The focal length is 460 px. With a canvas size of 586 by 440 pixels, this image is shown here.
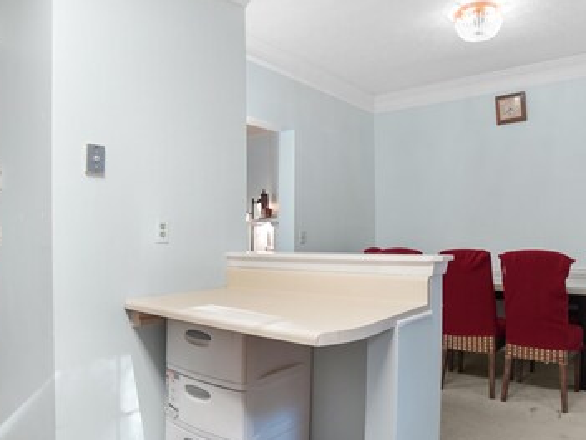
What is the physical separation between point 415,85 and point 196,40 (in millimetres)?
2899

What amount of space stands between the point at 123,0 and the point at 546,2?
255cm

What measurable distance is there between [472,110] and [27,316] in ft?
13.3

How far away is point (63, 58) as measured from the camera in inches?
71.2

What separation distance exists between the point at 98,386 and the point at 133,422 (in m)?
0.24

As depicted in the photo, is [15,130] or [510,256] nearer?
[15,130]

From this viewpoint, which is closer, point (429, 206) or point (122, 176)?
point (122, 176)

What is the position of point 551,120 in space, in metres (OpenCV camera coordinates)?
(2.24, -0.85, 4.04)

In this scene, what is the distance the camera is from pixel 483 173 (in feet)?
14.4

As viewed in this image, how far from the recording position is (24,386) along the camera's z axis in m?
1.91

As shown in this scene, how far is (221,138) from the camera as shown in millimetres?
2423

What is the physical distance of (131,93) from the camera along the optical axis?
2.03m

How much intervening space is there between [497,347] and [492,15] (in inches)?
83.4

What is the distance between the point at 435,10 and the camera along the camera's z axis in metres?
3.09

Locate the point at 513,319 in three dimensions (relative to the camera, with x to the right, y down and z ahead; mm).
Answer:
(1389, 632, 2870)

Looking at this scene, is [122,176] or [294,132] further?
[294,132]

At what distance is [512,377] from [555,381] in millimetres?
289

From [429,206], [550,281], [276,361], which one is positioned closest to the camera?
[276,361]

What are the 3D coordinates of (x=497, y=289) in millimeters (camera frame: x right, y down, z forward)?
(1536, 532, 3444)

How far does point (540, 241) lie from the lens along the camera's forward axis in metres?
4.07

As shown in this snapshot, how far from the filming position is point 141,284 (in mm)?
2030

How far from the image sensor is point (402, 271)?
1.69 meters

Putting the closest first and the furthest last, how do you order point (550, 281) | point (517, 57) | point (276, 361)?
point (276, 361) → point (550, 281) → point (517, 57)
